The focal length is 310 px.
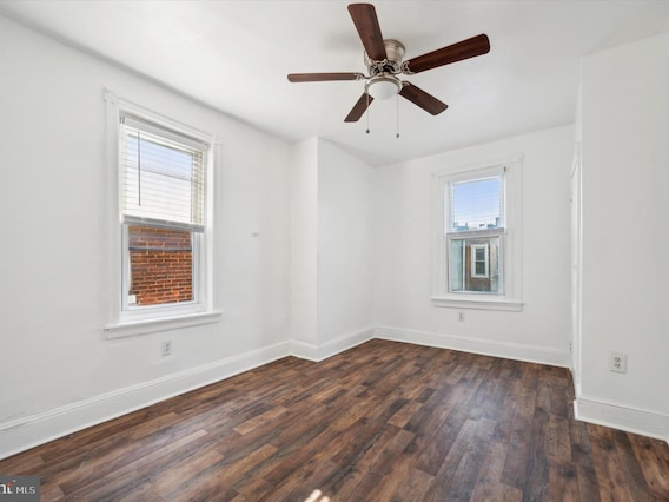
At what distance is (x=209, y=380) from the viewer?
3025 millimetres

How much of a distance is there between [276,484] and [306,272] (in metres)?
2.41

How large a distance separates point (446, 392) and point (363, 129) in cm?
285

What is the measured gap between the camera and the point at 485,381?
10.1 feet

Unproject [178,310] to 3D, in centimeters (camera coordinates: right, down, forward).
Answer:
(-146, 55, 292)

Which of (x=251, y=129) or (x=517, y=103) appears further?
(x=251, y=129)

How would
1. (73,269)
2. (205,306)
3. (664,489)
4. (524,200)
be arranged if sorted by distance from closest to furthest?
(664,489) → (73,269) → (205,306) → (524,200)

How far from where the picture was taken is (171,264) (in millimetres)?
2899

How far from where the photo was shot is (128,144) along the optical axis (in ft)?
8.45

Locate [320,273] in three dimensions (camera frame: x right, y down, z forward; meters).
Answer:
(-0.17, 0.28, 3.82)

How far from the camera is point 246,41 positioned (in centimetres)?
215

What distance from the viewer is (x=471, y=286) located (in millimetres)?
4143

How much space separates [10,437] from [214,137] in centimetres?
270

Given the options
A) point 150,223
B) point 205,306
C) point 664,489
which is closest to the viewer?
point 664,489

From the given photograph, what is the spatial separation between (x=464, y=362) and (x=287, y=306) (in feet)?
7.22

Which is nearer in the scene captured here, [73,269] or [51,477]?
[51,477]

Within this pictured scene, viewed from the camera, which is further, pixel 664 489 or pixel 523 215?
pixel 523 215

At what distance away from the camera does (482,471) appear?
1753 mm

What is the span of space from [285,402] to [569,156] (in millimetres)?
3907

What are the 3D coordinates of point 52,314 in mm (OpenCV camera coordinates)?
(-1891, 422, 2099)

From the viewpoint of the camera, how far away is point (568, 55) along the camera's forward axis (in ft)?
7.51

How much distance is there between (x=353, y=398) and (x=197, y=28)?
2.99 m

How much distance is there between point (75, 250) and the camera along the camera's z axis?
2.21m
